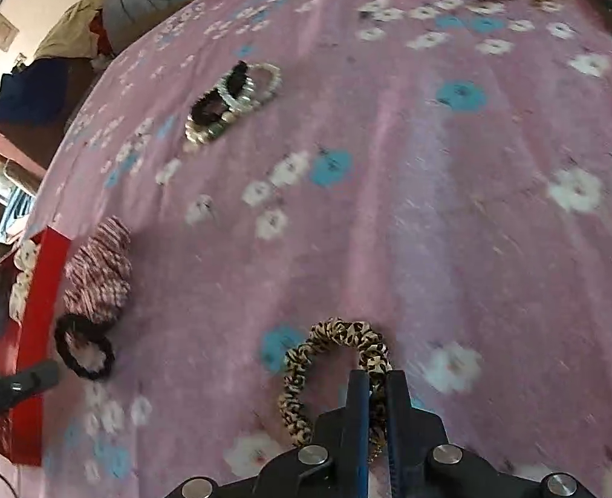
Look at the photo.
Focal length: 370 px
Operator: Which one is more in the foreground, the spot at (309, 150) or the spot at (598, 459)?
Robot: The spot at (598, 459)
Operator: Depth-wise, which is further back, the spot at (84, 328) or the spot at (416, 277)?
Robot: The spot at (84, 328)
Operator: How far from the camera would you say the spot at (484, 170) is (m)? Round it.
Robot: Roughly 0.15m
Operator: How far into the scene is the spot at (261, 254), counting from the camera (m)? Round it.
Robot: Roughly 0.20m
